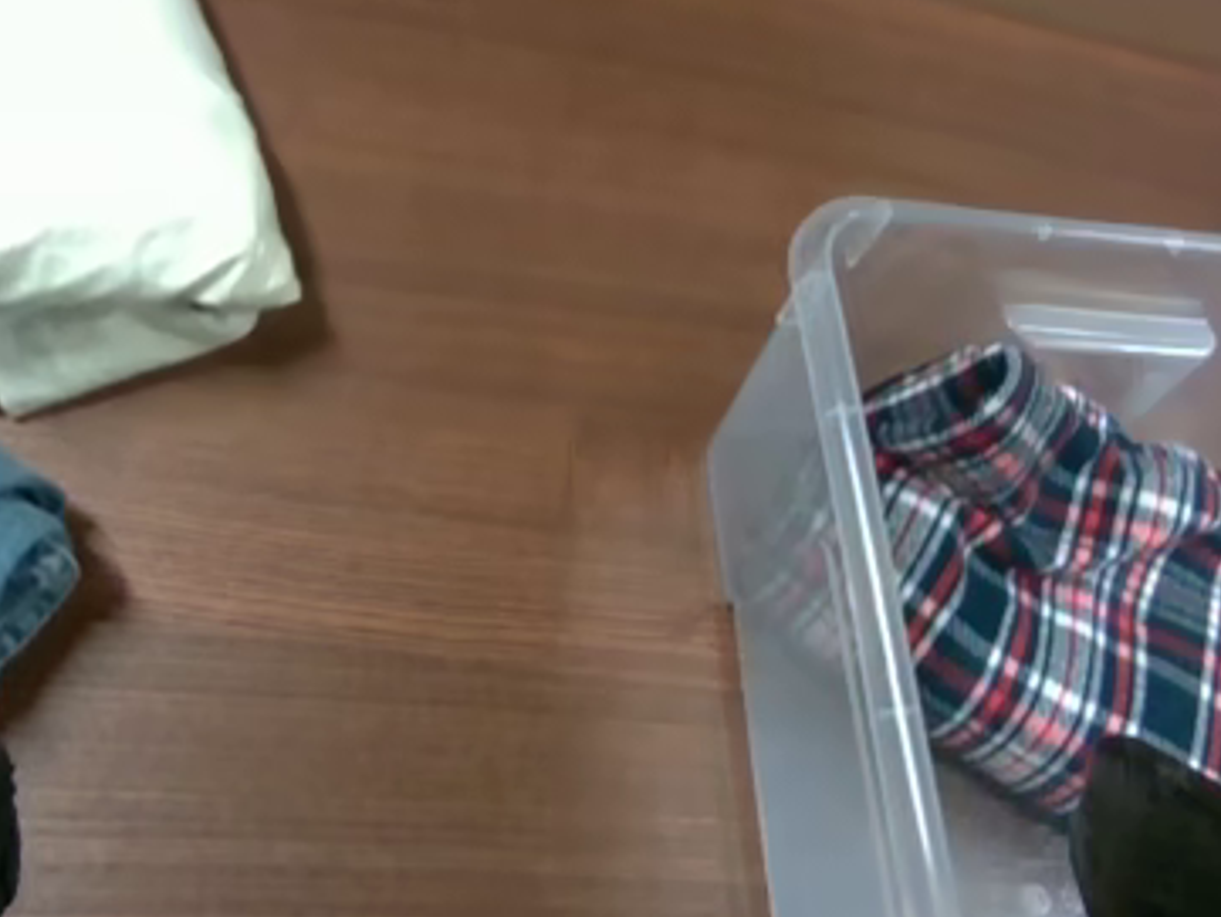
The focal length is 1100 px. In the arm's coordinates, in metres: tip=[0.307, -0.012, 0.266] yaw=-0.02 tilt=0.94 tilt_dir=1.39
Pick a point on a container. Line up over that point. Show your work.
Container: at (826, 468)
Going straight down, the gripper lands at: (354, 907)
Gap right in the picture ≈ 0.109 m
Gap up in the picture ≈ 0.106 m
Picture right, in the arm's axes = (cos(yaw), sin(yaw)) = (cos(-0.02), sin(-0.02)) = (1.000, -0.020)
Picture up, in the arm's axes = (-sin(yaw), cos(yaw)) = (0.020, 1.000)
Move = gap right × picture right + gap up × picture up = 0.109 × (1.000, -0.020) + 0.106 × (0.020, 1.000) = (0.111, 0.104) m
Goal = tip + move = (0.307, -0.012) + (0.111, 0.104) = (0.418, 0.092) m
Length of the move = √(0.111² + 0.104²) = 0.152 m
Lined up already (within 0.02 m)? 0.152 ≥ 0.02, so no
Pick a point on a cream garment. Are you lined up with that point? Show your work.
Cream garment: at (11, 130)
Going straight down, the gripper lands at: (354, 907)
Gap right in the picture ≈ -0.137 m
Gap up in the picture ≈ 0.226 m
Picture right, in the arm's axes = (cos(yaw), sin(yaw)) = (cos(-0.02), sin(-0.02)) = (1.000, -0.020)
Picture up, in the arm's axes = (-sin(yaw), cos(yaw)) = (0.020, 1.000)
Move = gap right × picture right + gap up × picture up = -0.137 × (1.000, -0.020) + 0.226 × (0.020, 1.000) = (-0.132, 0.229) m
Goal = tip + move = (0.307, -0.012) + (-0.132, 0.229) = (0.175, 0.217) m
Length of the move = √((-0.132)² + 0.229²) = 0.264 m
Lined up (within 0.02 m)? 0.264 ≥ 0.02, so no
